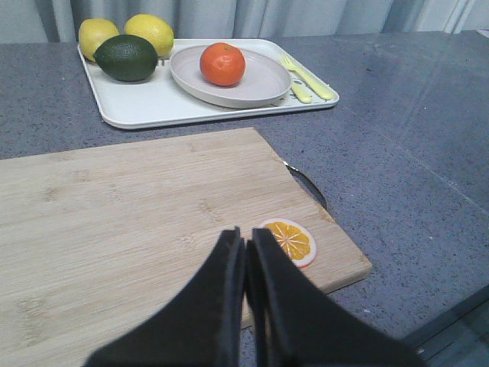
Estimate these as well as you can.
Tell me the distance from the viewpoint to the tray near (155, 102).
Looks like 53.1 centimetres.

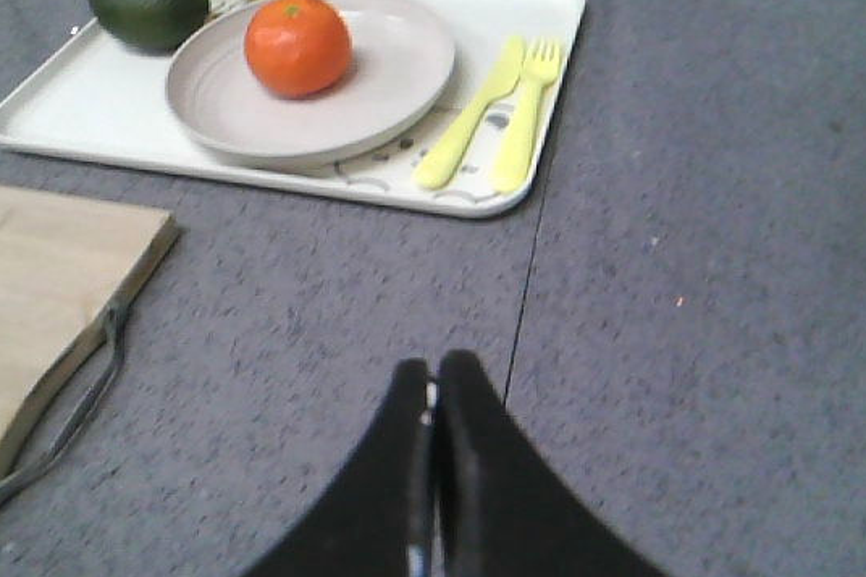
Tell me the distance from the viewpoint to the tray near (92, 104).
Looks like 56.8 centimetres.

